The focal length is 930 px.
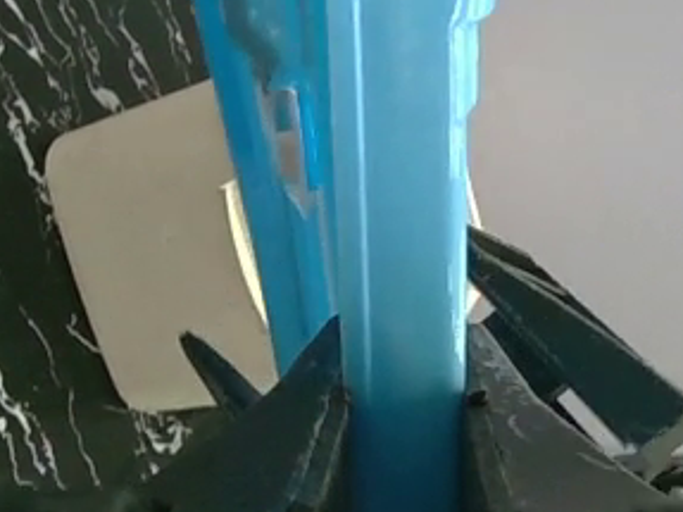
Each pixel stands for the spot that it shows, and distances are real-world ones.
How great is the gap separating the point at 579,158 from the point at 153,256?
438 millimetres

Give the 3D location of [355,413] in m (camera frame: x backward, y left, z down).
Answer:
(-0.109, -0.002, 0.018)

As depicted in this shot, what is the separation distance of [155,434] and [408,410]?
1.801ft

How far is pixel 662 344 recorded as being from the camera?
34.68 inches

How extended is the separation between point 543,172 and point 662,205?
0.113 metres

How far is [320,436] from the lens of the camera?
0.095 m

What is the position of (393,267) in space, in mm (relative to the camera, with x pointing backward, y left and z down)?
(-103, -6, 1)

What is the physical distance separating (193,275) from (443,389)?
1.473ft

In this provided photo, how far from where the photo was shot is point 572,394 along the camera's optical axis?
293 millimetres

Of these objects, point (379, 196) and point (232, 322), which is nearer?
point (379, 196)

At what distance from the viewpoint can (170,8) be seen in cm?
75.8

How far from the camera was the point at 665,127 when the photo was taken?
798 millimetres

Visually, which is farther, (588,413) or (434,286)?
(588,413)

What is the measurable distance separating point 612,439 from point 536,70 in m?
0.576

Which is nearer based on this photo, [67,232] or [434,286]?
[434,286]

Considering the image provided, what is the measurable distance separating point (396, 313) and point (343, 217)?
1.2 cm

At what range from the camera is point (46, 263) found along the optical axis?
0.569 metres

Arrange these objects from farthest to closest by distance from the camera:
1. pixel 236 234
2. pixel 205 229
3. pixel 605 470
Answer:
1. pixel 205 229
2. pixel 236 234
3. pixel 605 470

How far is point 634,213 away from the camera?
32.97 inches

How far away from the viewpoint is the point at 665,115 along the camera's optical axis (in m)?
0.795

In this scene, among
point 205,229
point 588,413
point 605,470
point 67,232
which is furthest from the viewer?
point 67,232

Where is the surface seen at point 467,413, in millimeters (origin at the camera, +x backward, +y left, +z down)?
(-104, -14, 17)

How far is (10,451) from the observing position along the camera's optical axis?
515 mm
